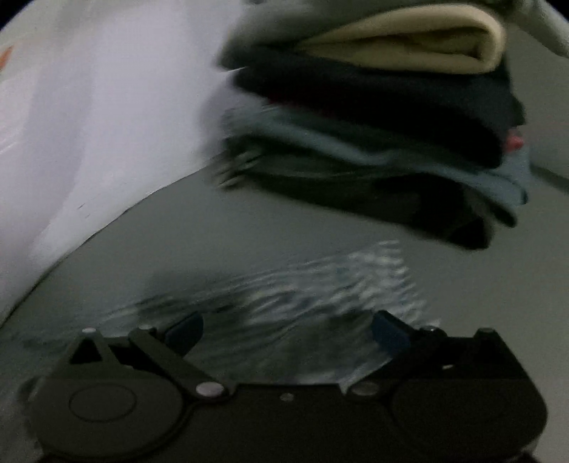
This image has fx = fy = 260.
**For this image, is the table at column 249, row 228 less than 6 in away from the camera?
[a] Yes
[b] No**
[b]

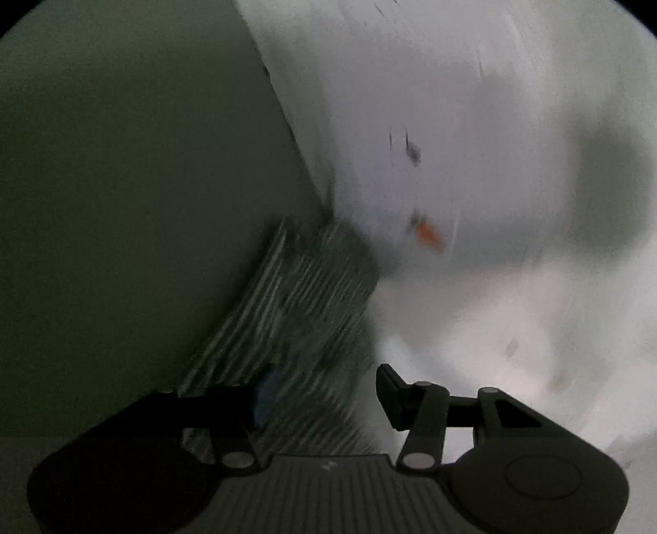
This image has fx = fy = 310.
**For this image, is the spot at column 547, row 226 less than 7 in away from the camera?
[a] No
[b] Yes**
[a]

